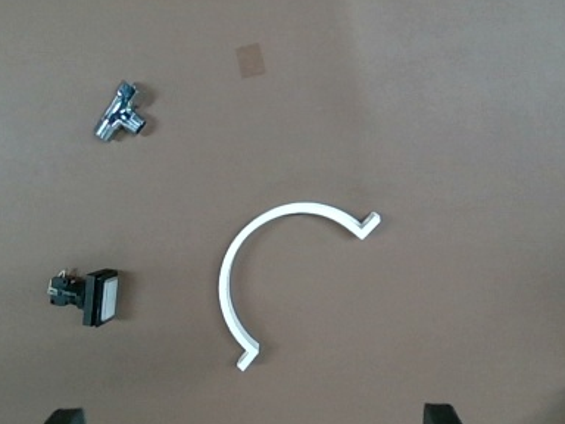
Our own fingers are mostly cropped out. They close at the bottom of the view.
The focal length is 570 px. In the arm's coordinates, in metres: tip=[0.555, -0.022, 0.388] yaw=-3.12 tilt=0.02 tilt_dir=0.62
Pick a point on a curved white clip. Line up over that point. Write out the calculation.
Curved white clip: at (293, 209)
Going straight down, the gripper lands at: (289, 226)
Offset right in the image ≈ 0.004 m
Offset up in the image ≈ 0.017 m
Image right, in the arm's axes = (cos(yaw), sin(yaw)) = (cos(-3.12), sin(-3.12)) = (-1.000, -0.022)
Image up, in the arm's axes = (-sin(yaw), cos(yaw)) = (0.022, -1.000)
Move = offset right × image right + offset up × image up = 0.004 × (-1.000, -0.022) + 0.017 × (0.022, -1.000) = (-0.004, -0.017) m
New position = tip + move = (0.555, -0.022) + (-0.004, -0.017) = (0.551, -0.039) m
Distance to move = √((-0.004)² + (-0.017)²) = 0.017 m
Lined up to begin with (within 0.02 m)? 0.017 < 0.02, so yes
